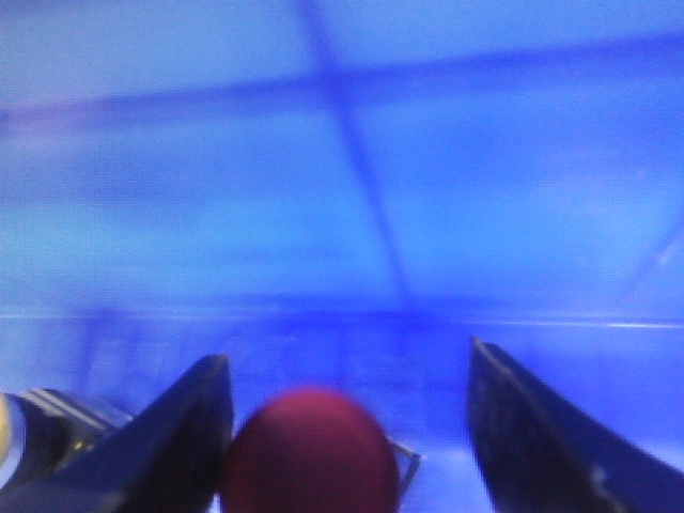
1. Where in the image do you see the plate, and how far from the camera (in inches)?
I can't find the plate in this picture.
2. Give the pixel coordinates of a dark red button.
x=310, y=448
